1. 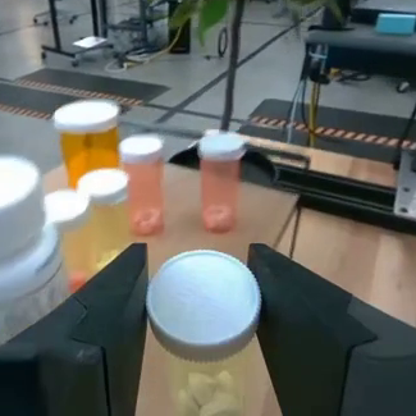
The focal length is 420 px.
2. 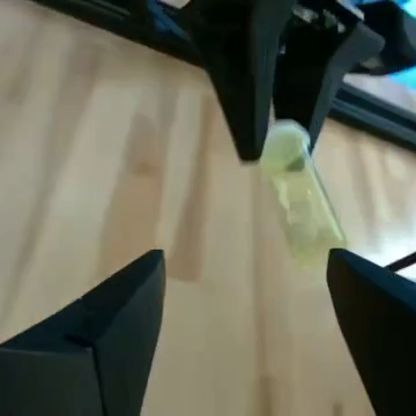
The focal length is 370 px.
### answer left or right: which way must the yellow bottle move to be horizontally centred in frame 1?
Right.

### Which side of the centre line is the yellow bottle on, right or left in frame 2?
Right.

